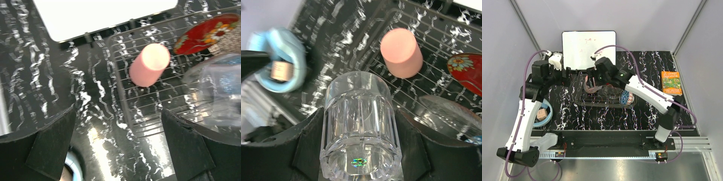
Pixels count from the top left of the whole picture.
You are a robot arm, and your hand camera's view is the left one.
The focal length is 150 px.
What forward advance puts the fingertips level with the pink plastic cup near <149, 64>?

15.9 cm

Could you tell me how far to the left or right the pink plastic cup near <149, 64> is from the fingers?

right: 6.0 cm

